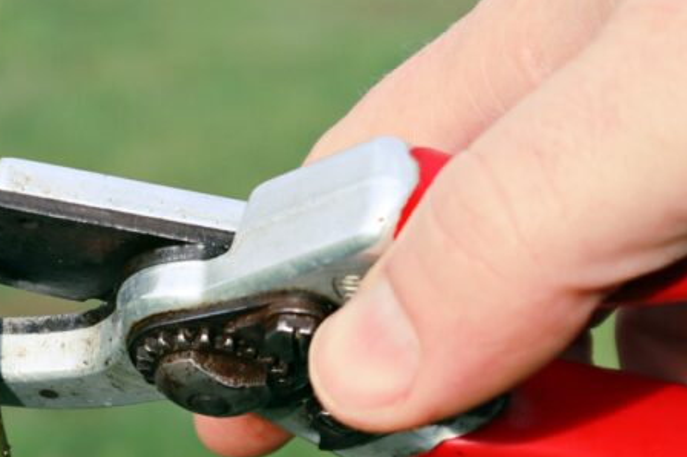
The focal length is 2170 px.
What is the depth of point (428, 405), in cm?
26.5
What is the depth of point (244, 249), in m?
0.277
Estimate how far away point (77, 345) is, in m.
0.299
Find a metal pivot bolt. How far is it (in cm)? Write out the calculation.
Position in the image: (212, 382)
Edge pixels: (155, 374), (269, 391)
Span in the image = sqrt((269 - 155)^2 + (391 - 374)^2) = 115 px
Actual span ≈ 1.5 cm
Depth = focal length * actual span / span in the image = 2170 * 1.5 / 115 = 28.3 cm
